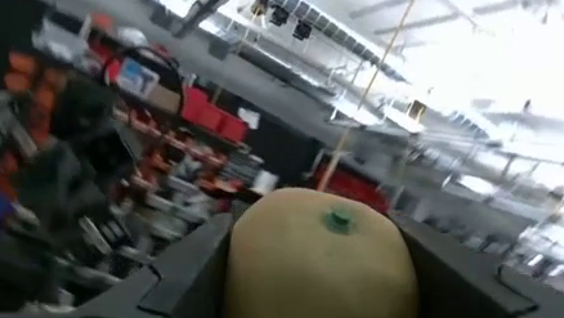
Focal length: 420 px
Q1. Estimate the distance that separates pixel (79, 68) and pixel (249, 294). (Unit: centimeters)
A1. 251.5

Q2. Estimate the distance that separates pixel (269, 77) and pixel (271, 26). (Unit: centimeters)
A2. 60.4

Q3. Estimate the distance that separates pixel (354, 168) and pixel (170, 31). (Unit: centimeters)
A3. 278.3

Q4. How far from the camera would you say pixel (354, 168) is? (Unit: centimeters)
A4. 540.7

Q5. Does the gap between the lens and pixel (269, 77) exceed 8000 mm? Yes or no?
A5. No.

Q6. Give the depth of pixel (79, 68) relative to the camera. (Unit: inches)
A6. 89.3

